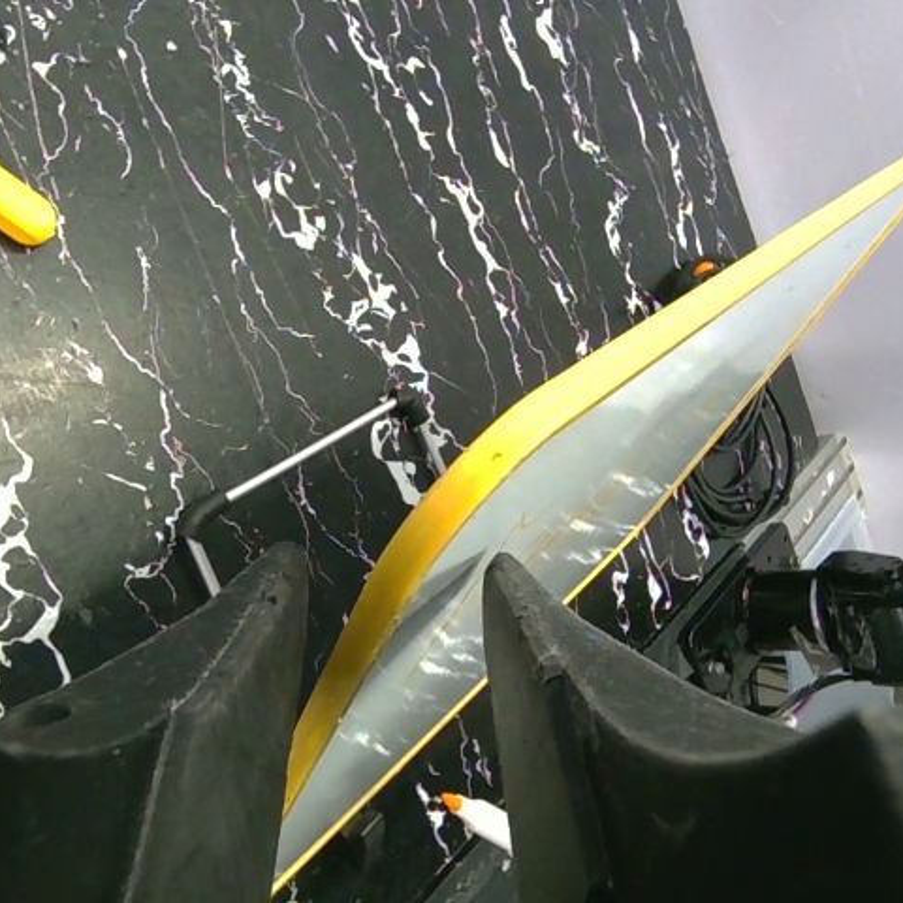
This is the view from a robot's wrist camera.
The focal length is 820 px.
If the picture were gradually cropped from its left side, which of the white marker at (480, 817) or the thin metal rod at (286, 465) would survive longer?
the white marker
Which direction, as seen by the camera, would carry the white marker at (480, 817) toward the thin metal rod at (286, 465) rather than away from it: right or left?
left
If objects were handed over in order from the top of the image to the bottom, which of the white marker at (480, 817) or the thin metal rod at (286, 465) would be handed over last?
the white marker
